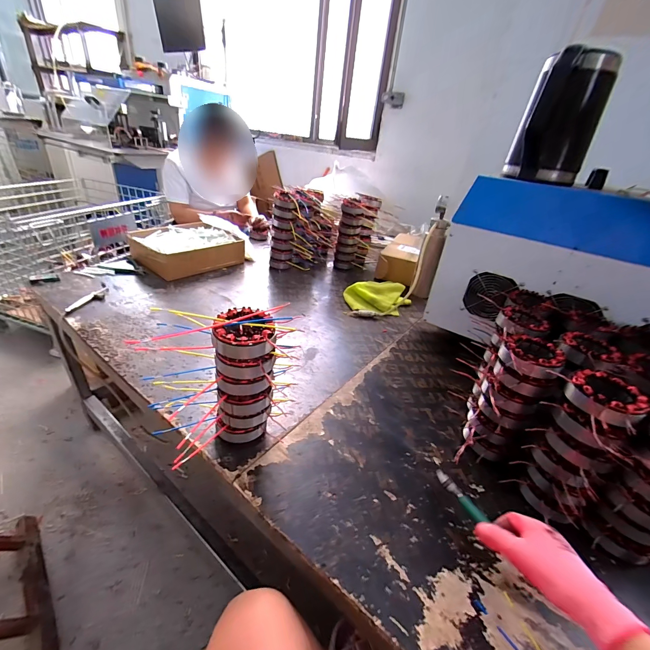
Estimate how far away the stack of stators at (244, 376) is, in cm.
49.7
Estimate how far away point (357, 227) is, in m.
1.18
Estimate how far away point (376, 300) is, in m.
1.03
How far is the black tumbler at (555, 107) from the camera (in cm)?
64.4
